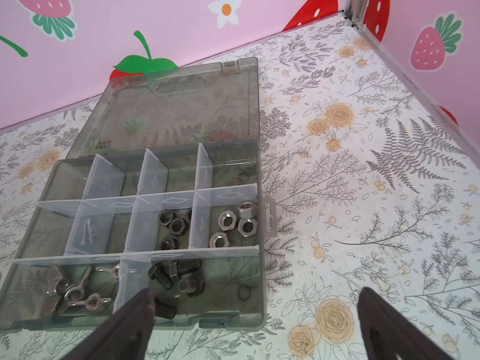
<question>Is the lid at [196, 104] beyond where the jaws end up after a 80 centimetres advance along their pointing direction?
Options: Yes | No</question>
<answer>No</answer>
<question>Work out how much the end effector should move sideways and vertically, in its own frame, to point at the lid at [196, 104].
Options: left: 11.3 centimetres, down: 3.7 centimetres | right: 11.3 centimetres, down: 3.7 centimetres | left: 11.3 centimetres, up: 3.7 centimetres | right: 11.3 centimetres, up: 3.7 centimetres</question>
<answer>left: 11.3 centimetres, up: 3.7 centimetres</answer>
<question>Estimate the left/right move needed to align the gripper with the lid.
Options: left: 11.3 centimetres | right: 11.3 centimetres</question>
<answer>left: 11.3 centimetres</answer>
